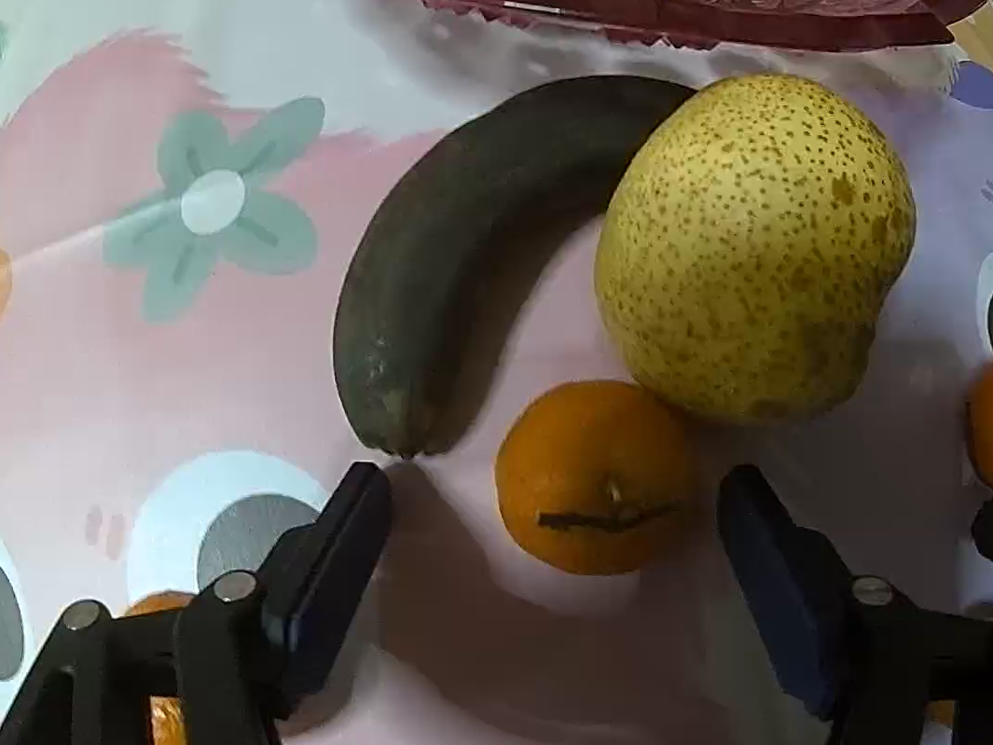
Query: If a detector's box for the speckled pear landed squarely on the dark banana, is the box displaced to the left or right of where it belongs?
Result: Left
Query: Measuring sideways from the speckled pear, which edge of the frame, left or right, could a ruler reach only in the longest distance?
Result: Left
